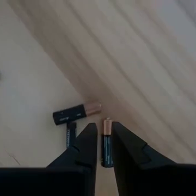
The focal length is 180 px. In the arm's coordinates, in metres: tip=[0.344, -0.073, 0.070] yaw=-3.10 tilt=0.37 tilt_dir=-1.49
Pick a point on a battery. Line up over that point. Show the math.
Battery: pixel (105, 142)
Going straight down, the gripper lands at: (93, 118)
Error right in the image ≈ 0.012 m
Error up in the image ≈ -0.025 m
Image right, in the arm's axes = (cos(yaw), sin(yaw)) = (cos(-3.10), sin(-3.10)) = (-0.999, -0.042)
Image up, in the arm's axes = (-sin(yaw), cos(yaw)) = (0.042, -0.999)
Move = error right × image right + error up × image up = 0.012 × (-0.999, -0.042) + (-0.025) × (0.042, -0.999) = (-0.013, 0.024) m
New position = tip + move = (0.344, -0.073) + (-0.013, 0.024) = (0.331, -0.049) m
Distance to move = √((-0.013)² + 0.024²) = 0.027 m
Already lined up (within 0.02 m)? 0.027 ≥ 0.02, so no
